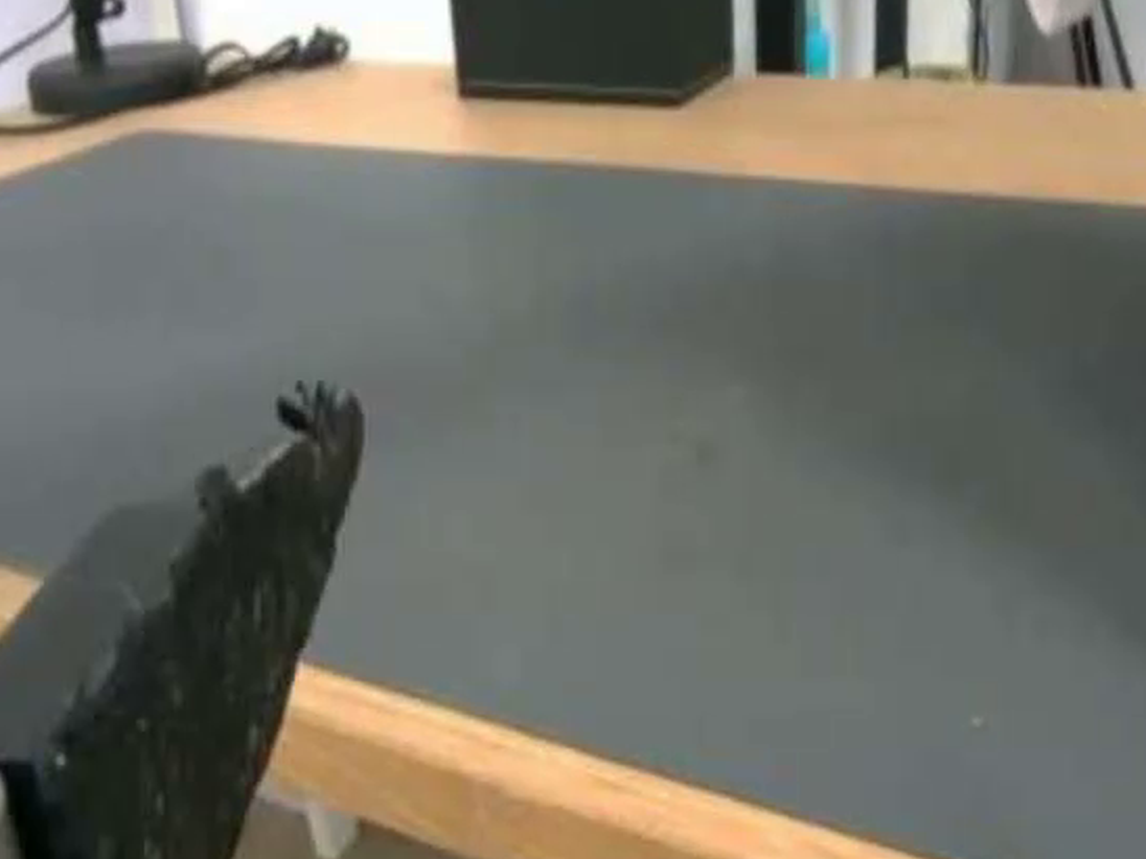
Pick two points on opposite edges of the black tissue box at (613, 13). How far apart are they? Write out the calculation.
Real size ≈ 22.5 cm
Edges: (453, 20), (731, 9)
Apparent size = √((731 − 453)² + (20 − 9)²) = 278 px
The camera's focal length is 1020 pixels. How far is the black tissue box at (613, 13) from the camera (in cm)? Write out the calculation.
Depth = focal length × real size / apparent size = 1020 × 22.5 / 278 = 82.6 cm
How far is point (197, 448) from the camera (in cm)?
40.7
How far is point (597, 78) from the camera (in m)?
0.795
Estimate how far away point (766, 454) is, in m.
0.377
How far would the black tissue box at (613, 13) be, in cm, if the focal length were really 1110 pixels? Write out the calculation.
Depth = focal length × real size / apparent size = 1110 × 22.5 / 278 = 89.8 cm
